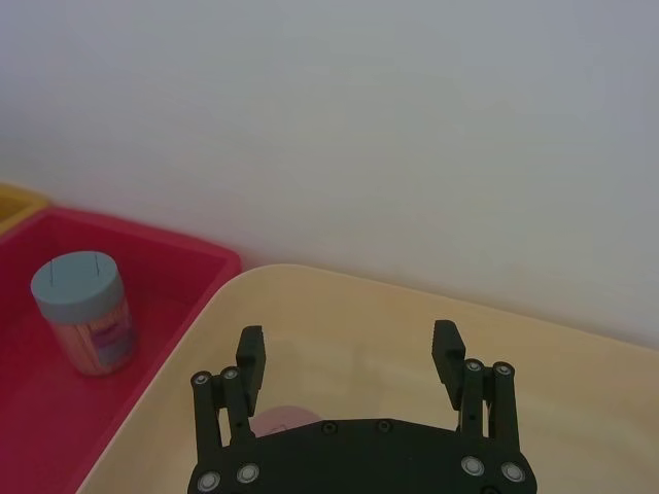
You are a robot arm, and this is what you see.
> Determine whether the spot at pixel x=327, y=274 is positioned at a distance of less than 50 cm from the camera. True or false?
True
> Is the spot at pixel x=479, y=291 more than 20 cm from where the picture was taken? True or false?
True
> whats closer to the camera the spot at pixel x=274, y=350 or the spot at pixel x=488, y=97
The spot at pixel x=488, y=97
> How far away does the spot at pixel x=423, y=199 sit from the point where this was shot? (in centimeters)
Approx. 25.4 cm
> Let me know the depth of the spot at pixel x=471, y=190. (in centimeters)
Approx. 24.5 cm
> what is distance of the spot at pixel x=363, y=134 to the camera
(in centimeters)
Approx. 23.5 cm
